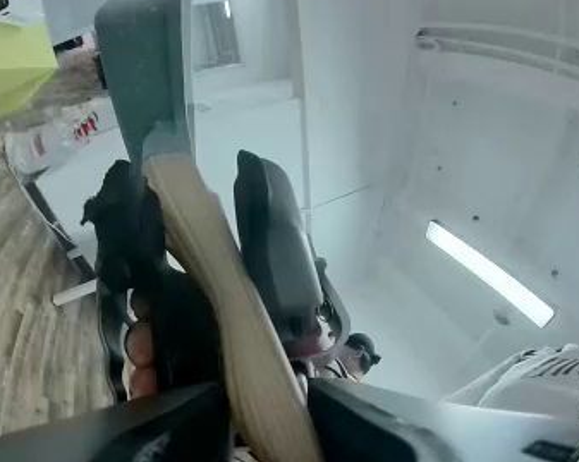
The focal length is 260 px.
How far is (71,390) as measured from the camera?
43.70 inches

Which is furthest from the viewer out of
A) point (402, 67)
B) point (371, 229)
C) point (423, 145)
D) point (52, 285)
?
point (371, 229)

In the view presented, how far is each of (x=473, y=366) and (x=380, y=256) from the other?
6.047 ft

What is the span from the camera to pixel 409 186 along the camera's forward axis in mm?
2859

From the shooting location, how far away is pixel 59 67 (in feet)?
8.47

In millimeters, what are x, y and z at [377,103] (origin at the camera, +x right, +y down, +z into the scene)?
(850, -1231, 2317)

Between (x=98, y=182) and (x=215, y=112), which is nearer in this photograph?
(x=98, y=182)

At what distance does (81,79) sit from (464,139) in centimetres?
570.9

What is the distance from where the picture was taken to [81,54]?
3214 millimetres

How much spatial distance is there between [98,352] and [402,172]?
3499mm

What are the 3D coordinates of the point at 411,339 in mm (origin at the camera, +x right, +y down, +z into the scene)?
(1562, 1356, 2963)

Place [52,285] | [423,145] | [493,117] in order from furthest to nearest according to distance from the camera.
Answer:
[423,145] → [493,117] → [52,285]

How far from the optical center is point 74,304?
1.58 metres

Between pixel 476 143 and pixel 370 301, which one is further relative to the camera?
pixel 370 301

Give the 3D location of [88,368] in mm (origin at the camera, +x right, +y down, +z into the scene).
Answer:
(-1443, 983, 1406)

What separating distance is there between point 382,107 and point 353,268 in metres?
2.12

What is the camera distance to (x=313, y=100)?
6.674 feet

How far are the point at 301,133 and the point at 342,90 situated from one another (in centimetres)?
52.6

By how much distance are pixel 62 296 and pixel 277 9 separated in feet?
13.65

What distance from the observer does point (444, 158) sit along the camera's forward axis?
243.4 centimetres

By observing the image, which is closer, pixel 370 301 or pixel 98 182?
pixel 98 182

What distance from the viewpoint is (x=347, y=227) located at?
10.017 ft

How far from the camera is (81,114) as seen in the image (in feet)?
5.97
